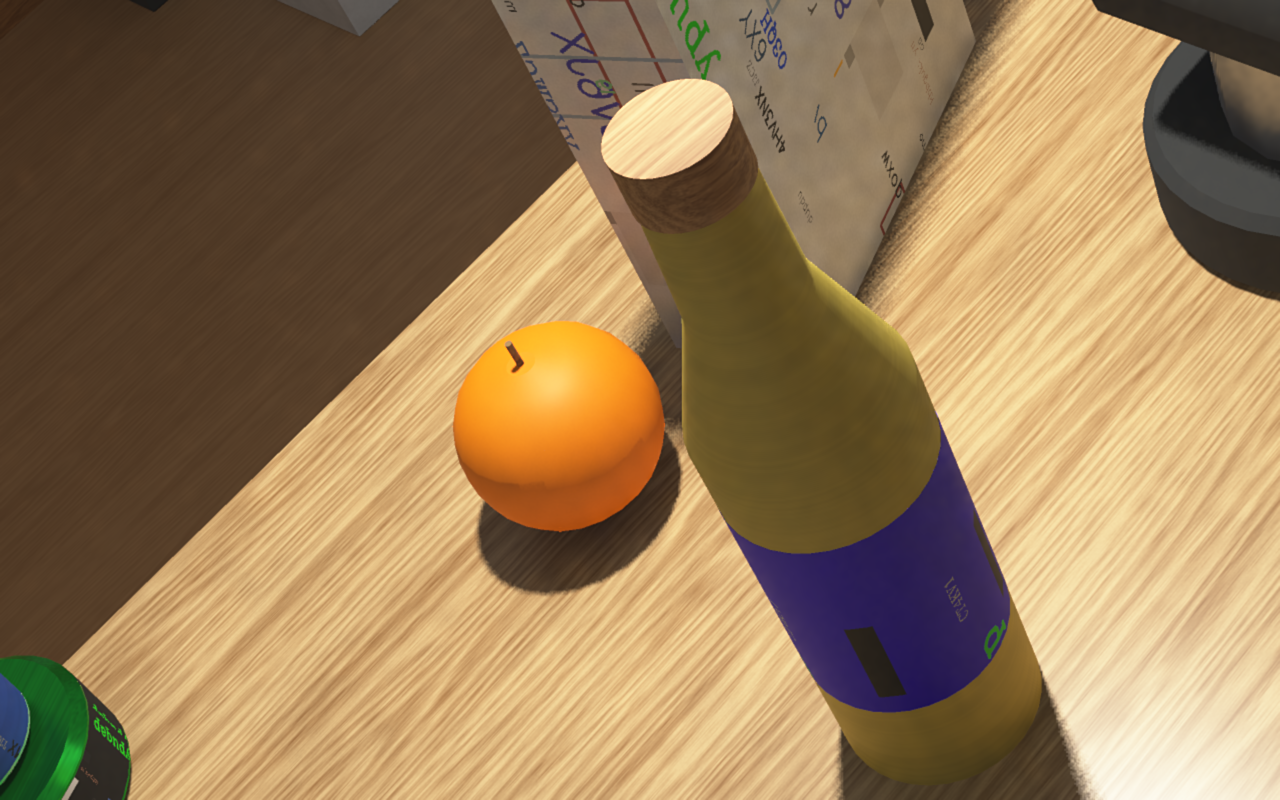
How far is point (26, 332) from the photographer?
2534 millimetres

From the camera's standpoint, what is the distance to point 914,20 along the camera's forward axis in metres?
0.732

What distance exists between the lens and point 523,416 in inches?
25.65

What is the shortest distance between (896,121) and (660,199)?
0.309 m

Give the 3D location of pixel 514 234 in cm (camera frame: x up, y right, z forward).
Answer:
(6.4, -4.9, 80.6)

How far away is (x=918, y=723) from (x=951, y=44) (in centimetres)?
29.9

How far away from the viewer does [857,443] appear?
483 millimetres

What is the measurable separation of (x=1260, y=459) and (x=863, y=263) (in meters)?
0.163

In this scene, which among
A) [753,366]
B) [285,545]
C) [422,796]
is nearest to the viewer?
[753,366]

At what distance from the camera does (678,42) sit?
0.601 meters

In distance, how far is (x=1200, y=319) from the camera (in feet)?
2.154

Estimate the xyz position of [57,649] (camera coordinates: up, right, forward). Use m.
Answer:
(-0.260, -0.607, 2.156)

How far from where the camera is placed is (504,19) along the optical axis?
624mm

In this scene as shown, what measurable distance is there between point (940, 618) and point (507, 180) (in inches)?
74.40

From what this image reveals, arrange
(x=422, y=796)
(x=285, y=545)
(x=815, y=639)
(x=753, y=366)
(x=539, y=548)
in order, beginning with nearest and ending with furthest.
(x=753, y=366) < (x=815, y=639) < (x=422, y=796) < (x=539, y=548) < (x=285, y=545)

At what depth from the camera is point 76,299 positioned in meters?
2.540

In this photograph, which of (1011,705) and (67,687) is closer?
(1011,705)

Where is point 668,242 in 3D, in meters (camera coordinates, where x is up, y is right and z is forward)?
(0.034, 0.006, 0.450)

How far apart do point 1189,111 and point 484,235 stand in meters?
1.707

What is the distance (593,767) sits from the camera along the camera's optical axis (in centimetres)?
63.1

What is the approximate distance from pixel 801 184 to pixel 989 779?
205 millimetres

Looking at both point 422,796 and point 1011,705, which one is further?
point 422,796
